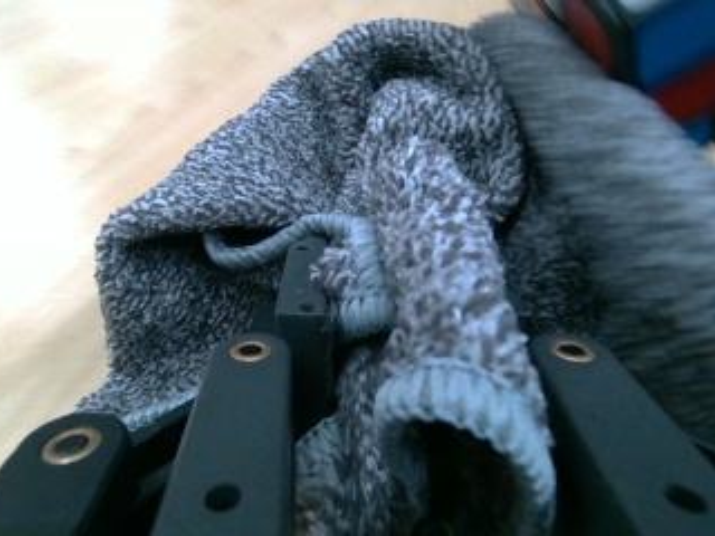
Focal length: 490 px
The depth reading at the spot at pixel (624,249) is 97 millimeters.
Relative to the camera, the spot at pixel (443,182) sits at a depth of 92 millimeters.
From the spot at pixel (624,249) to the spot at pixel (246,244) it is 87 millimeters.
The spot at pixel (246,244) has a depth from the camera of 127 millimeters.
